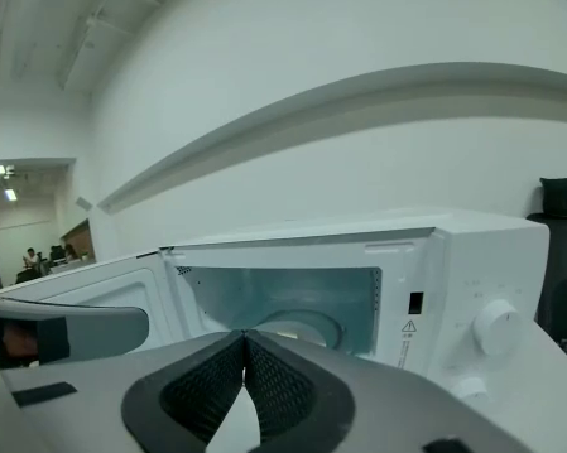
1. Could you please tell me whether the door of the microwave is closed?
No, the microwave door is open.
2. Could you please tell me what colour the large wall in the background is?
The wall is white.
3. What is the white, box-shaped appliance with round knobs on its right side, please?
A microwave oven
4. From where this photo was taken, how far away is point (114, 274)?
about 183 millimetres
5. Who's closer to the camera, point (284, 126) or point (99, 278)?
point (99, 278)
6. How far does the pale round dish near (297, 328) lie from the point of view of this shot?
about 348 millimetres
